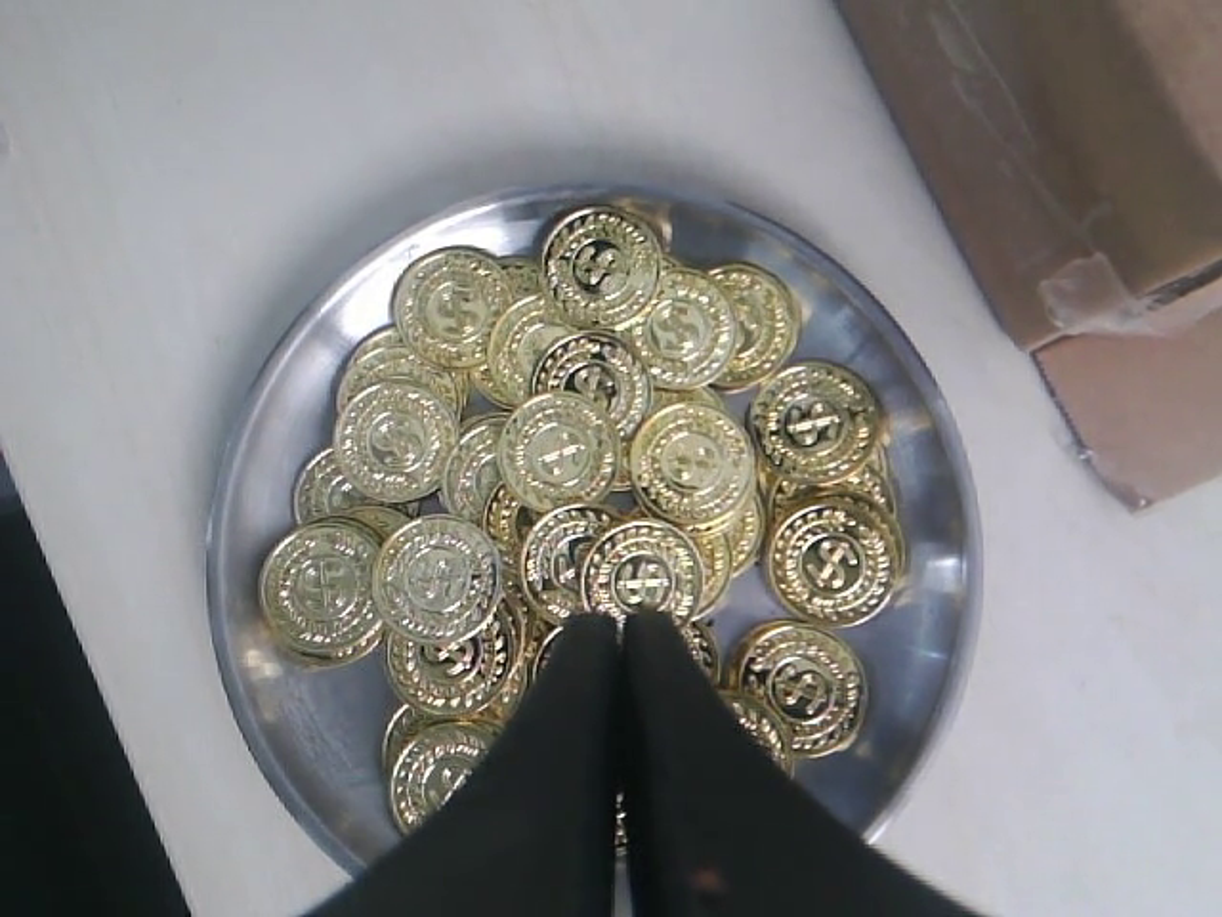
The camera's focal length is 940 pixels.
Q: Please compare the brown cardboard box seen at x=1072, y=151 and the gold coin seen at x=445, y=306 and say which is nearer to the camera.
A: Closer: the brown cardboard box
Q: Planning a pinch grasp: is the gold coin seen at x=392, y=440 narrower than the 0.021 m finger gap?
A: No.
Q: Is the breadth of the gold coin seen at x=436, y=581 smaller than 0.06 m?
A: Yes.
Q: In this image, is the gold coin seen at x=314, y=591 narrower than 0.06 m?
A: Yes.
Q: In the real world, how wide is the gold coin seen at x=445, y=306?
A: Something like 0.029 m.
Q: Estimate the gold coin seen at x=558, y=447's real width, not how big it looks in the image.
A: My estimate is 0.033 m.
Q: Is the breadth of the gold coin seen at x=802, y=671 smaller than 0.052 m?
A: Yes.
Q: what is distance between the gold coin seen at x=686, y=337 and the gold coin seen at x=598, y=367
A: About 0.026 m.
